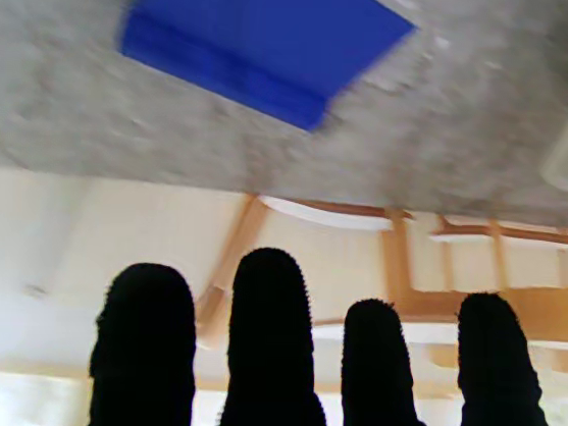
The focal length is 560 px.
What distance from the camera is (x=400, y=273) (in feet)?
1.624

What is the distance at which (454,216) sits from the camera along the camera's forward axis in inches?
20.47

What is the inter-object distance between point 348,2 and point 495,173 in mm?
217

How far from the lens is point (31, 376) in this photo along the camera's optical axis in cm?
44.6

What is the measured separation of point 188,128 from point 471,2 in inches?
9.40

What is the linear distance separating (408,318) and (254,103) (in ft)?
0.783

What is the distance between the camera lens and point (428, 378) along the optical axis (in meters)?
0.435

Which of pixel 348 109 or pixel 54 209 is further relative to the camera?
pixel 54 209

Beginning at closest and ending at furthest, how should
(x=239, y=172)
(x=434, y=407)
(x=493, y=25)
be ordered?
1. (x=493, y=25)
2. (x=434, y=407)
3. (x=239, y=172)

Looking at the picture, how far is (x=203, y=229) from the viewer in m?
0.519

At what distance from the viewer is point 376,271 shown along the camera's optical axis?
0.500 metres

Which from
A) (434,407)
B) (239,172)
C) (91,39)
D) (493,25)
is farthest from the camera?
(239,172)

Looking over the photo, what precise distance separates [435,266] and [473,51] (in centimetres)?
25.1

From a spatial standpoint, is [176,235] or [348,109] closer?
[348,109]

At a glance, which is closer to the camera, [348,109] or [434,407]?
[348,109]

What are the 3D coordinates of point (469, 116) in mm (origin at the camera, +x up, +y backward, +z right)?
(64, -351, 120)

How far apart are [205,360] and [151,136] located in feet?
0.580

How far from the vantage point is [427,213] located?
0.525 m

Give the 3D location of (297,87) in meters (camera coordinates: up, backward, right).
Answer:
(0.071, -0.328, 0.009)

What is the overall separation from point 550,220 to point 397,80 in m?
0.271

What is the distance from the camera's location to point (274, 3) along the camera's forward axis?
0.277 meters

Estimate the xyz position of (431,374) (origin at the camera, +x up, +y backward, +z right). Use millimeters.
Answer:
(-132, -436, 120)

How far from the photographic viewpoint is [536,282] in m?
0.479
